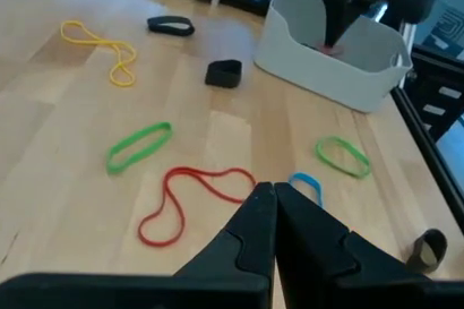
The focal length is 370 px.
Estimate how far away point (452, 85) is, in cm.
69.6
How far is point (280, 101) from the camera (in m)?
0.451
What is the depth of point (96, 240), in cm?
24.8
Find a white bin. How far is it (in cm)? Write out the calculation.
Location: (353, 78)
Edges: (266, 22), (399, 80)
Apparent size = √((399 − 266)² + (80 − 22)²) = 145 px
Actual size ≈ 18.2 cm
Depth = focal length × actual size ÷ apparent size = 370 × 18.2 ÷ 145 = 46.4 cm
